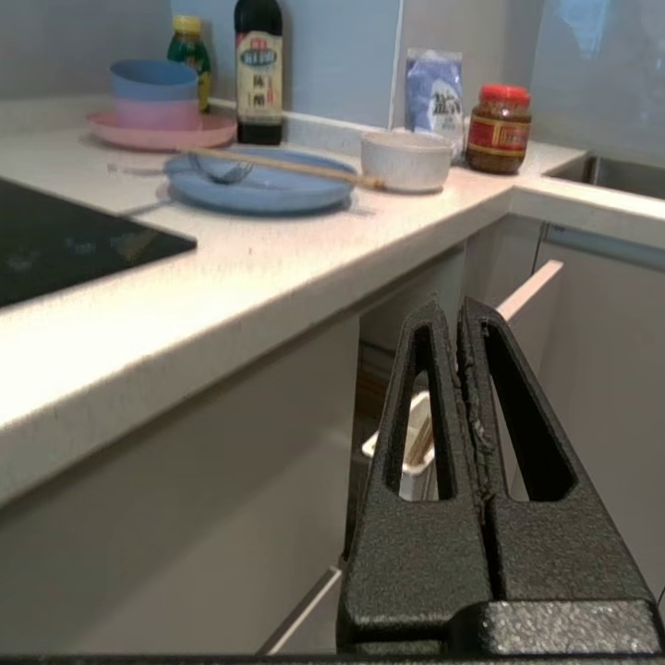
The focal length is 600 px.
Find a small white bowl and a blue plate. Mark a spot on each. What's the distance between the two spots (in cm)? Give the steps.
Small white bowl: at (405, 158), depth ≈ 68.1 cm
Blue plate: at (244, 195), depth ≈ 55.6 cm
Difference across the image ≈ 16.7 cm
Depth difference = 68.1 - 55.6 = 12.5 cm
Distance = sqrt(difference across the image^2 + depth difference^2) = sqrt(16.7^2 + 12.5^2) = 20.9 cm
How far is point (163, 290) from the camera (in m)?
0.40
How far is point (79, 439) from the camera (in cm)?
30.1
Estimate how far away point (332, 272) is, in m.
0.47
